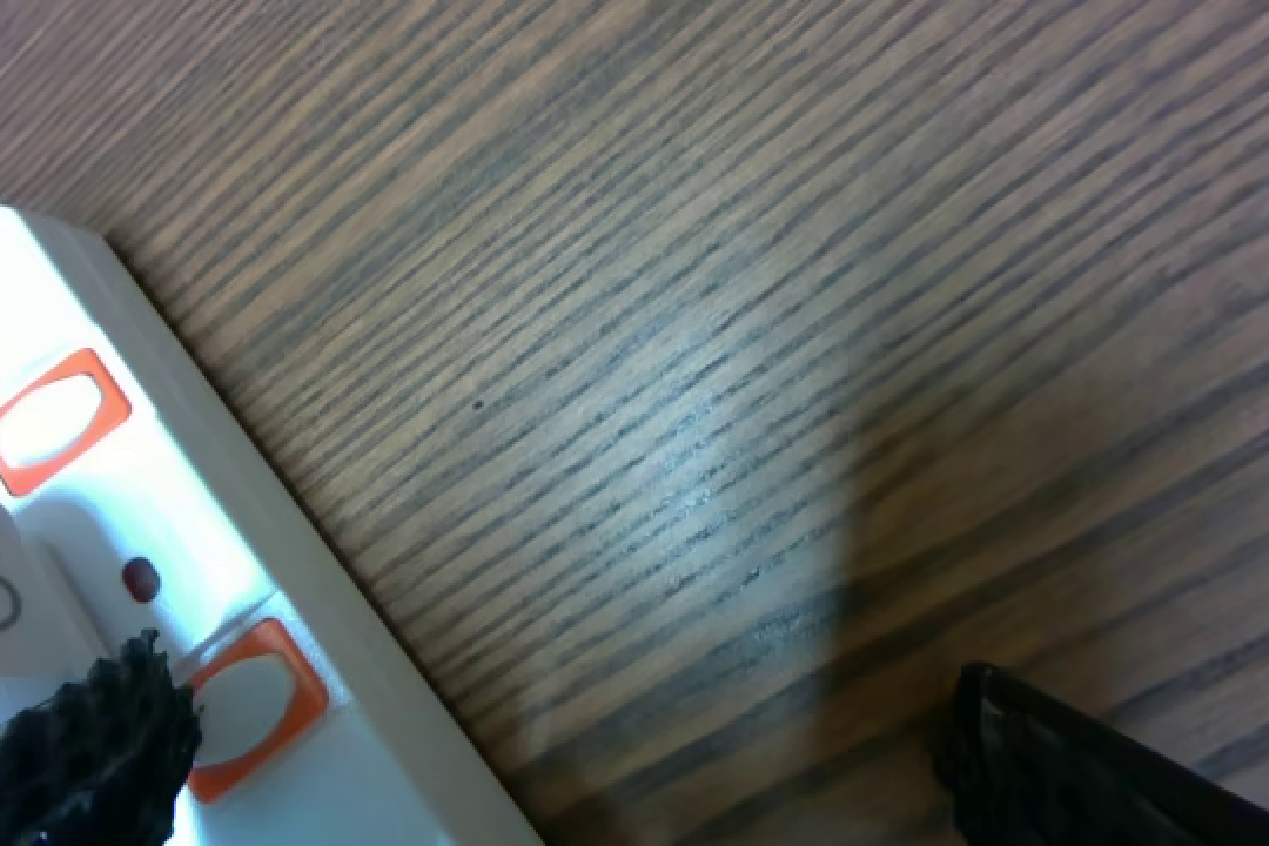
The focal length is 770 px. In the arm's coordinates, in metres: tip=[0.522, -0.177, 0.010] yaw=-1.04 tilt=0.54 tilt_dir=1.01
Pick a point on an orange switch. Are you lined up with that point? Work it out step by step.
Orange switch: at (247, 696)
Where the gripper would land: (611, 660)
Error right in the image ≈ -0.046 m
Error up in the image ≈ -0.003 m
Image right, in the arm's axes = (cos(yaw), sin(yaw)) = (cos(-1.04), sin(-1.04)) = (0.506, -0.862)
Image up, in the arm's axes = (-sin(yaw), cos(yaw)) = (0.862, 0.506)
Move = error right × image right + error up × image up = -0.046 × (0.506, -0.862) + (-0.003) × (0.862, 0.506) = (-0.026, 0.038) m
Target = tip + move = (0.522, -0.177) + (-0.026, 0.038) = (0.496, -0.139) m
Distance to move = √((-0.026)² + 0.038²) = 0.046 m
Lined up (within 0.02 m)? 0.046 ≥ 0.02, so no
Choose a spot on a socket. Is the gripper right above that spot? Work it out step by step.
Socket: at (69, 529)
Where the gripper would land: (611, 660)
Error right in the image ≈ -0.078 m
Error up in the image ≈ 0.019 m
Image right, in the arm's axes = (cos(yaw), sin(yaw)) = (cos(-1.04), sin(-1.04)) = (0.506, -0.862)
Image up, in the arm's axes = (-sin(yaw), cos(yaw)) = (0.862, 0.506)
Move = error right × image right + error up × image up = -0.078 × (0.506, -0.862) + 0.019 × (0.862, 0.506) = (-0.023, 0.077) m
Target = tip + move = (0.522, -0.177) + (-0.023, 0.077) = (0.499, -0.100) m
Distance to move = √((-0.023)² + 0.077²) = 0.080 m
Lined up (within 0.02 m)? 0.080 ≥ 0.02, so no
